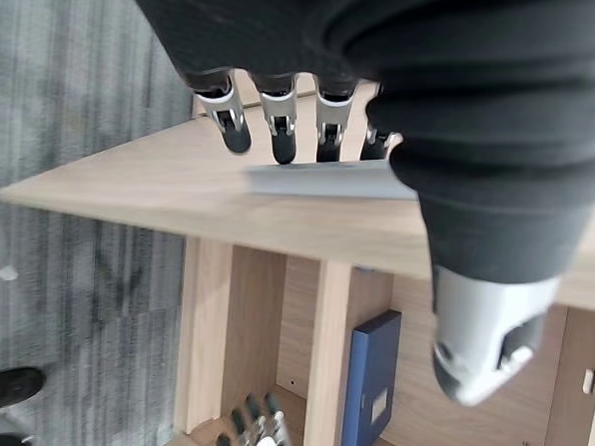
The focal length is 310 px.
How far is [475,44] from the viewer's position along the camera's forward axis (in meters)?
0.048

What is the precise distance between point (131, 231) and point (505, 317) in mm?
766

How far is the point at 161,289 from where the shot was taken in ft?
2.519

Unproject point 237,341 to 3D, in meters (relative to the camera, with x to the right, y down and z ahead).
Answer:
(-0.169, 0.334, 0.863)

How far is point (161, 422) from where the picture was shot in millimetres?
780

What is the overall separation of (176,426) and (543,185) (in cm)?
96.3

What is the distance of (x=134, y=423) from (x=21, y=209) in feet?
1.757

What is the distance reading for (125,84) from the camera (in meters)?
0.668

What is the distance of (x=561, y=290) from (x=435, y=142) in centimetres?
6.2

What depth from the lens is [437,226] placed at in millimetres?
71

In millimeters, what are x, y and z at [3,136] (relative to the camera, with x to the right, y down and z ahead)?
(-489, -144, 543)

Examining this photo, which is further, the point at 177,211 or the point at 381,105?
the point at 177,211

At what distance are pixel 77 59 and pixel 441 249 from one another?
0.767 metres

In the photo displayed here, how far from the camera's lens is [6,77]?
0.544 metres

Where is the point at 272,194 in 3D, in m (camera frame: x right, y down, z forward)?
(-0.013, -0.014, 0.157)

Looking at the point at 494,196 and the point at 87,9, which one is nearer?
the point at 494,196

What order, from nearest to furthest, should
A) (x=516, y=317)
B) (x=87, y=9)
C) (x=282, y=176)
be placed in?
(x=516, y=317) → (x=282, y=176) → (x=87, y=9)

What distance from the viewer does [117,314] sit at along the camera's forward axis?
69.4 cm

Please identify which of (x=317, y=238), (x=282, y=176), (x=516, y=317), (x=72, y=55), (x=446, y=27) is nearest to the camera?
(x=446, y=27)

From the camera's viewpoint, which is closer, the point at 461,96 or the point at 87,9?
the point at 461,96

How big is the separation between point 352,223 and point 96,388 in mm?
797

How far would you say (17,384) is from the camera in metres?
0.547

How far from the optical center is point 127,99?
27.35 inches
